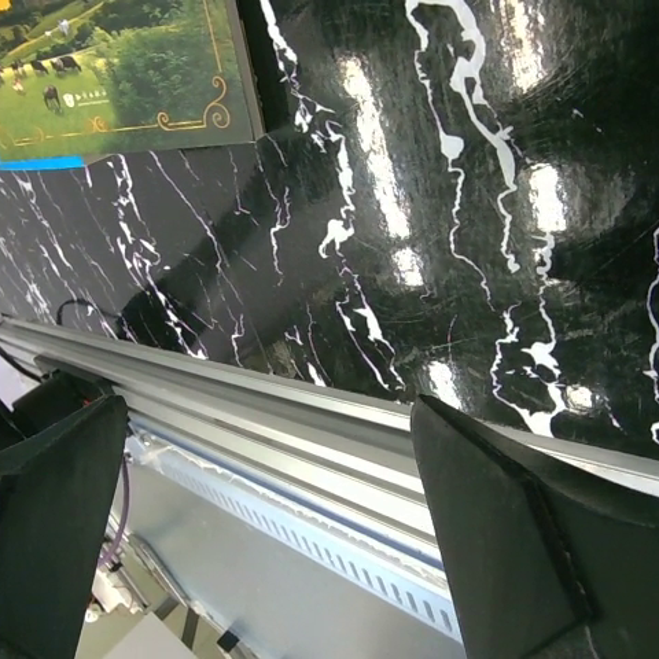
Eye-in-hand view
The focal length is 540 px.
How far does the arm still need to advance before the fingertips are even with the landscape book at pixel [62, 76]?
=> 13.1 centimetres
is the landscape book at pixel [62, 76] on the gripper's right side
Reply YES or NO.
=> NO
